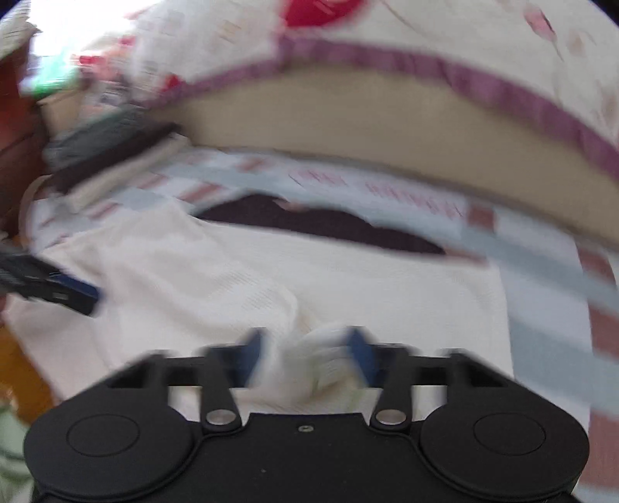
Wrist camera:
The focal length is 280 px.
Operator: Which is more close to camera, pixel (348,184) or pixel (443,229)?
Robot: The closer one is pixel (443,229).
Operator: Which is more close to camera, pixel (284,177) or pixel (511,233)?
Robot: The closer one is pixel (511,233).
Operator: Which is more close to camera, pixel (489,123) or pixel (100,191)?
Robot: The closer one is pixel (489,123).
